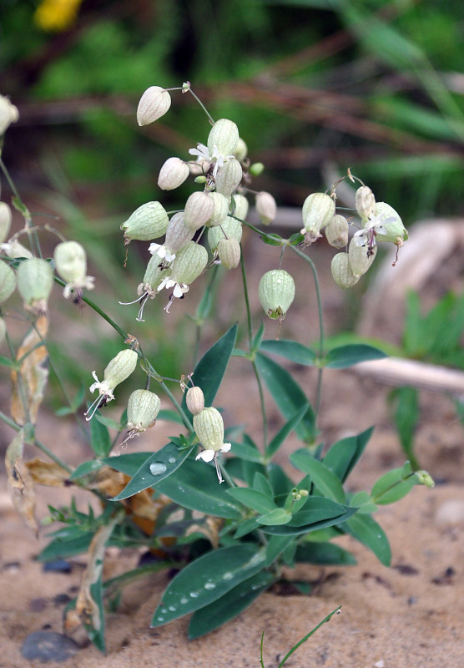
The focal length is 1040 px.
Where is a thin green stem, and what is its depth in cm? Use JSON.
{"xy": [320, 324], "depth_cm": 33.5}
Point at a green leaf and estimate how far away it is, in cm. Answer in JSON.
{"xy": [207, 580], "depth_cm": 32.6}
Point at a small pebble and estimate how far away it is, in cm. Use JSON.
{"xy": [48, 646], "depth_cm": 34.0}
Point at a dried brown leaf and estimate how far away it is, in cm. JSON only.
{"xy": [30, 374], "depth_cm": 35.8}
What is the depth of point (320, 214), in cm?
29.6
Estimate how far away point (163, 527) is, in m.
0.35
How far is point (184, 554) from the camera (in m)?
0.36
